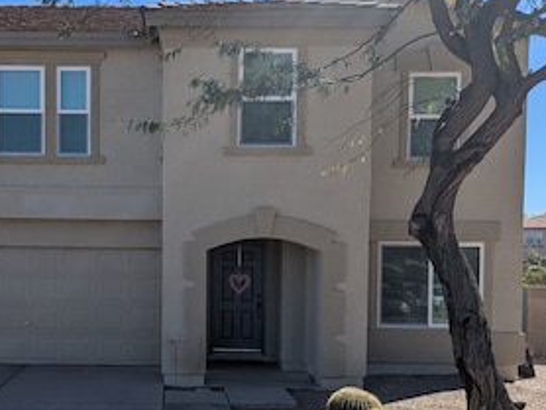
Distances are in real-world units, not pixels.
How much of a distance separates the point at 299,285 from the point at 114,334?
3216 millimetres

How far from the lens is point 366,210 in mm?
13228

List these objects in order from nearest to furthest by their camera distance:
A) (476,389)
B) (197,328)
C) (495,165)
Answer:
(476,389) → (197,328) → (495,165)

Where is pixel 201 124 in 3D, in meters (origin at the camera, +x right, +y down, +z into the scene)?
(-1.01, -1.12, 12.26)

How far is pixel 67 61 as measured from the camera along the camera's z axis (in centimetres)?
1417

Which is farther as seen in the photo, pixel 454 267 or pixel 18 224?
pixel 18 224

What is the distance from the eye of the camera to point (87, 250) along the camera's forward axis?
47.3 ft

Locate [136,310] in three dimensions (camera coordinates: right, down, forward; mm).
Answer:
(-2305, 1790, 14448)

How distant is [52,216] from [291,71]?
512cm

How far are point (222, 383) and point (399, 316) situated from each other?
3521 mm

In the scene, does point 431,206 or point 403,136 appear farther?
point 403,136

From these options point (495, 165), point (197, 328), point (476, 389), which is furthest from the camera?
point (495, 165)

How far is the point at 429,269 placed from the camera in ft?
48.1

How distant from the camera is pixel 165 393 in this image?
11.9 m

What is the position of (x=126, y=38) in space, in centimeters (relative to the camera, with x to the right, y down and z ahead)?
(-237, -268, 1409)

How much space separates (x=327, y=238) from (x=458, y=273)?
374 cm

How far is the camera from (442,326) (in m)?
14.6

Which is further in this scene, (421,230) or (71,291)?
(71,291)

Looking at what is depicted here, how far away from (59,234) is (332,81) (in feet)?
17.5

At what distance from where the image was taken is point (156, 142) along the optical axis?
14.2 meters

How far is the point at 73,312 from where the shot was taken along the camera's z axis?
14.3m

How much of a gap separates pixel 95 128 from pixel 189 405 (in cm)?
522

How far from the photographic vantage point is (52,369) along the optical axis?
1362cm
